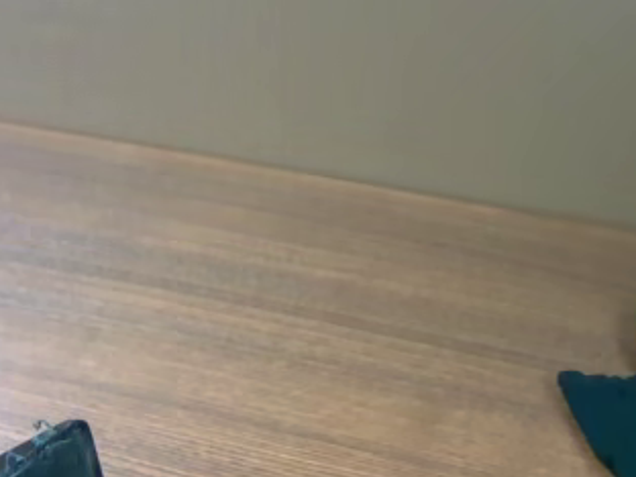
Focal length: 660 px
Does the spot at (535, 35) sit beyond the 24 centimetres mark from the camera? Yes
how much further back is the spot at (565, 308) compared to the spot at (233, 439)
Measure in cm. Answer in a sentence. Compared with the spot at (233, 439), the spot at (565, 308) is farther from the lens by 10.9 centimetres.
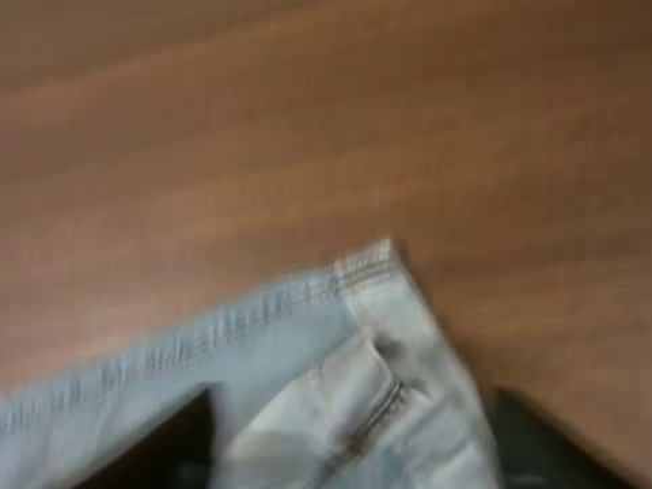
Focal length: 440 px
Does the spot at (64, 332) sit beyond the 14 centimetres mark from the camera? Yes
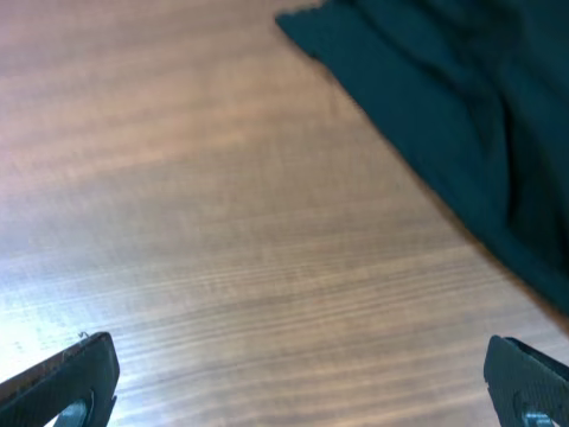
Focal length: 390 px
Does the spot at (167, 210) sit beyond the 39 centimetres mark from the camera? No
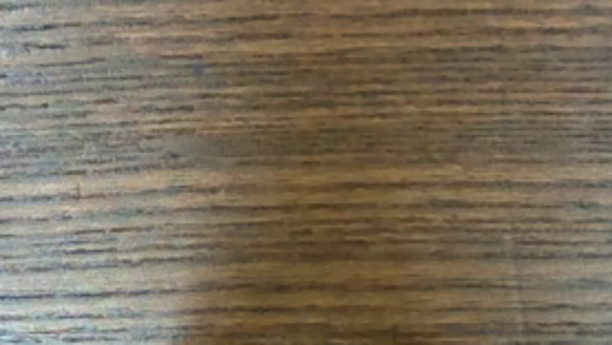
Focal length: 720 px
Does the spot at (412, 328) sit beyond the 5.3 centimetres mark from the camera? Yes
